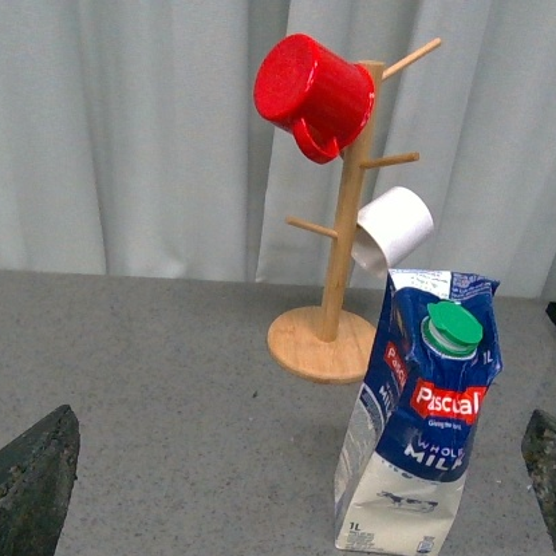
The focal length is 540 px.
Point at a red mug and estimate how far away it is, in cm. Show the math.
Pixel: (315, 94)
Edges: (269, 53), (360, 133)
Size in pixels = sqrt((360 - 269)^2 + (133 - 53)^2) = 121 px
True size ≈ 9.3 cm
Depth = focal length * true size / size in pixels = 540 * 9.3 / 121 = 41.5 cm
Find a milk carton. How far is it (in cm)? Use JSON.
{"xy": [433, 367], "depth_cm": 28.7}
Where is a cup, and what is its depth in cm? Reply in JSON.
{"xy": [395, 221], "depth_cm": 51.0}
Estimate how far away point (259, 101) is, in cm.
41.5
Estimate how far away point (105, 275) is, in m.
0.702
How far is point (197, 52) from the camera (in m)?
0.554
